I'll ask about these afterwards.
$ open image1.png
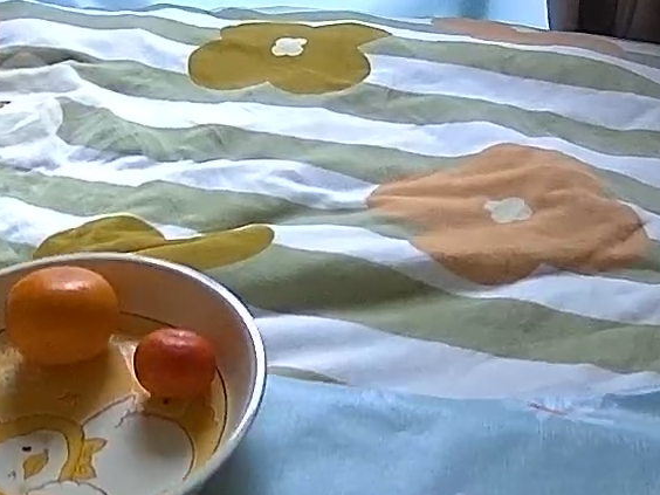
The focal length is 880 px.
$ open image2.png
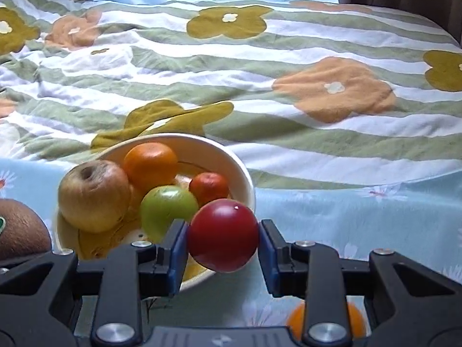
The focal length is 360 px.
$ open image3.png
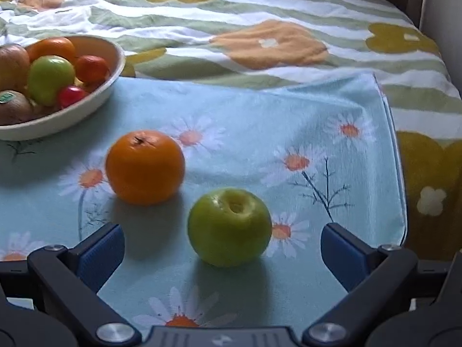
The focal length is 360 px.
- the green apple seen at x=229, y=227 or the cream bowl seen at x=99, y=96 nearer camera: the green apple
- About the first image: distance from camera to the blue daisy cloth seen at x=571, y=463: 38cm
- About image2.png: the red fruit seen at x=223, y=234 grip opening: 3cm
